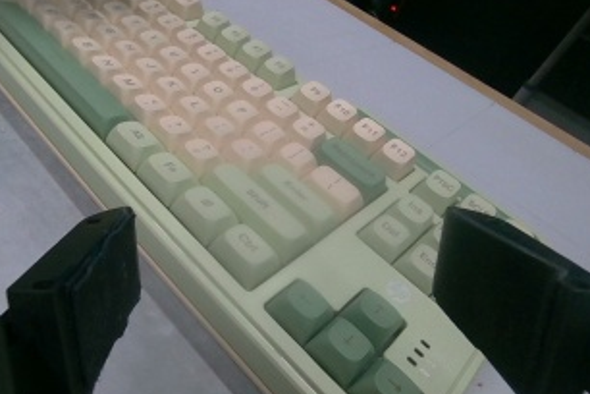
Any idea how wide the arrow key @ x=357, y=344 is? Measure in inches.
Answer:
0.7 in
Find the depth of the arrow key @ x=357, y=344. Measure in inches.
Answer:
5.4 in
